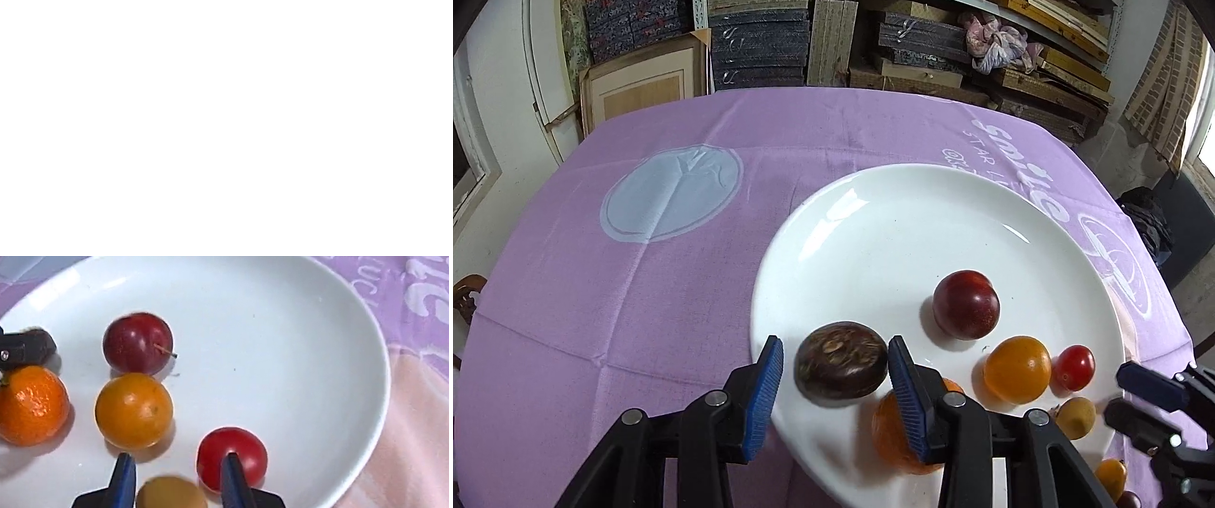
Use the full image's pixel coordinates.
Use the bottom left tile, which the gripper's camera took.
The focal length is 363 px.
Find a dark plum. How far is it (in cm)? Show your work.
Location: (137, 342)
Opposite edges: (103, 340), (172, 346)
Apparent span = sqrt((172 - 103)^2 + (346 - 340)^2) = 69 px
Actual span: about 4.0 cm
Depth = focal length * actual span / apparent span = 363 * 4.0 / 69 = 21.0 cm
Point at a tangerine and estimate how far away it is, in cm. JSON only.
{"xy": [30, 405], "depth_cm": 17.7}
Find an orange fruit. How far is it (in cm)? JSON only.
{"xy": [133, 410], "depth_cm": 16.7}
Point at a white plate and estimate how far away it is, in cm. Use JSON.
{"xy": [269, 294], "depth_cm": 24.9}
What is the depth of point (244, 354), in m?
0.224
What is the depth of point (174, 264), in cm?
28.2
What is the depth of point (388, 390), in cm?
15.0
